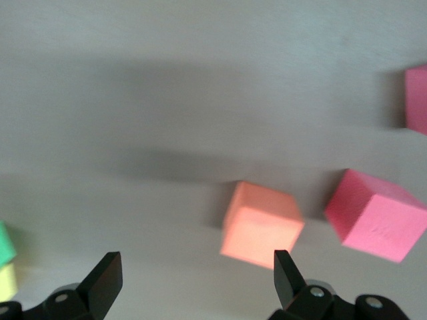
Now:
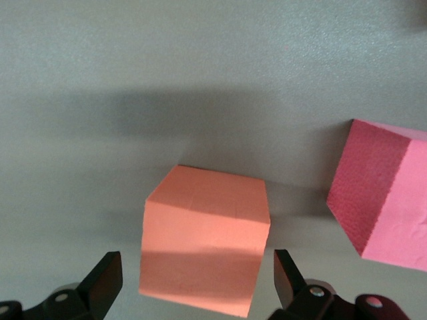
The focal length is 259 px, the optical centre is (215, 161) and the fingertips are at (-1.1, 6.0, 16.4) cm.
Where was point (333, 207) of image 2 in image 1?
[329, 216]
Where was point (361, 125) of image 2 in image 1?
[352, 173]
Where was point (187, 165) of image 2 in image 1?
[249, 182]
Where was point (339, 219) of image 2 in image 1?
[332, 223]
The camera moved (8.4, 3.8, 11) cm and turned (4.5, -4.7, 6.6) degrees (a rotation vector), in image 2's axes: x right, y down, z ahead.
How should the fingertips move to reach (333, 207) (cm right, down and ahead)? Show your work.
In image 1: (329, 216)
Lens distortion: small
With the camera's turn undone = (329, 216) rotated by (-4.5, 4.7, -6.6) degrees = (365, 225)
Parallax in x = 365 - 333 = 32 px
Pixels from centre = 365 - 215 = 150 px
Depth = (focal length * move right - pixels from centre * move ahead) / parallax = (259 * 8.4 - 150 * 11) / 32 = (2175.6 - 1650) / 32 = 525.6 / 32 = 16.4 cm
Right of the camera = (x - centre x) * depth / focal length = (333 - 215) * 16.4 / 259 = 7.5 cm
Down from the camera = (y - centre y) * depth / focal length = (207 - 161) * 16.4 / 259 = 2.9 cm
From the fingertips = (right, down, depth) - fingertips = (7.5, 2.9, 16.4) - (-1.1, 6.0, 16.4) = (8.6, -3.1, 0.0) cm
Between the fingers? no
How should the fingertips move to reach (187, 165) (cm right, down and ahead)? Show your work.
In image 1: (249, 182)
Lens distortion: small
With the camera's turn undone = (249, 182) rotated by (-4.5, 4.7, -6.6) degrees = (275, 198)
Parallax in x = 275 - 187 = 88 px
Pixels from centre = 275 - 215 = 60 px
Depth = (focal length * move right - pixels from centre * move ahead) / parallax = (259 * 8.4 - 60 * 11) / 88 = (2175.6 - 660) / 88 = 1515.6 / 88 = 17.2 cm
Right of the camera = (x - centre x) * depth / focal length = (187 - 215) * 17.2 / 259 = -1.9 cm
Down from the camera = (y - centre y) * depth / focal length = (165 - 161) * 17.2 / 259 = 0.3 cm
From the fingertips = (right, down, depth) - fingertips = (-1.9, 0.3, 17.2) - (-1.1, 6.0, 16.4) = (-0.8, -5.7, 0.8) cm
Between the fingers? no
